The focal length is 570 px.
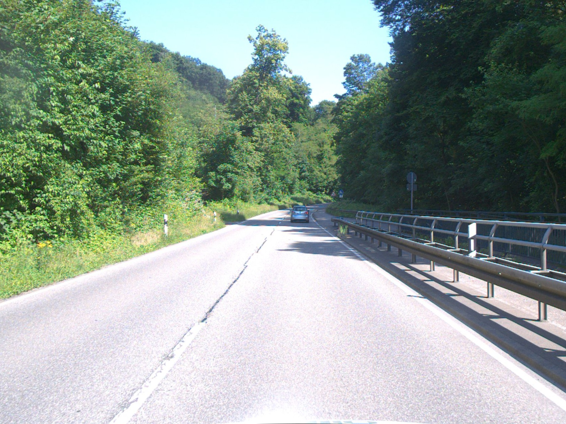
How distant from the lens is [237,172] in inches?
2496

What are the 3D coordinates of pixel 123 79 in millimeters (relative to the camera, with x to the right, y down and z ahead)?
(-5433, -4312, 19625)

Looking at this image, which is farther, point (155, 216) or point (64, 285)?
point (155, 216)

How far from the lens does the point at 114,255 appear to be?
17.2 metres

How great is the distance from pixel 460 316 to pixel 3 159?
9.96 m

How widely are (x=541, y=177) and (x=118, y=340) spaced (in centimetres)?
2311

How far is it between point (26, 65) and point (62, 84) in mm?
2100

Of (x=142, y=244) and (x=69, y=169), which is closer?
(x=69, y=169)

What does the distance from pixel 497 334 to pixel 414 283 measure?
4.66 m

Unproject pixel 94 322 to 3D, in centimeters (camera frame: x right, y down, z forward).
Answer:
(-255, 143, 784)

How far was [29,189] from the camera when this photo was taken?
14.9m

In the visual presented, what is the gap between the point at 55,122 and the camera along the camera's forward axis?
48.3 feet

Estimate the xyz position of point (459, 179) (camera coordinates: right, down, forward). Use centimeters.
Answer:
(1074, -187, 3436)

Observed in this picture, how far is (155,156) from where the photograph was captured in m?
26.5

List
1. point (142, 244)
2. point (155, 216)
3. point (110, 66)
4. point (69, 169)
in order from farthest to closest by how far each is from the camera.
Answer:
point (155, 216), point (142, 244), point (110, 66), point (69, 169)

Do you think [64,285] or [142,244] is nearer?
[64,285]

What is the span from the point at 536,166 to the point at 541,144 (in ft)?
3.29

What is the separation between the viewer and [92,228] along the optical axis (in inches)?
689

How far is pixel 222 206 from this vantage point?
6109cm

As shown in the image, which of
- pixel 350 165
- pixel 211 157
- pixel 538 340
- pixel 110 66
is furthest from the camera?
pixel 350 165

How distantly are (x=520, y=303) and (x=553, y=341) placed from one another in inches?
95.0

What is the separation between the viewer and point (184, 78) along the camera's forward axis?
2594 centimetres

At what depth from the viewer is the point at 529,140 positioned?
24.4 metres
